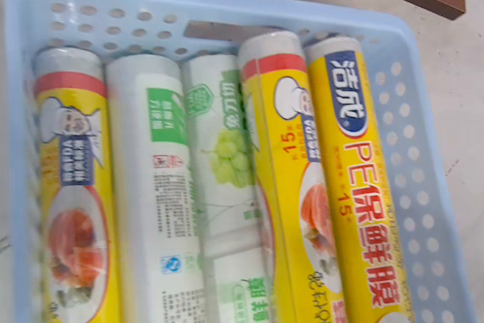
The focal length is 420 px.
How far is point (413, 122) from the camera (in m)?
0.295
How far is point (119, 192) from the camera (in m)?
0.242
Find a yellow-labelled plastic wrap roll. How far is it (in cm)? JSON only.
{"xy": [281, 117], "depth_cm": 24.6}
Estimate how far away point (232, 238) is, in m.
0.253
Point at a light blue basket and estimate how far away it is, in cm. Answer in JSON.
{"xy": [112, 15], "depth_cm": 22.1}
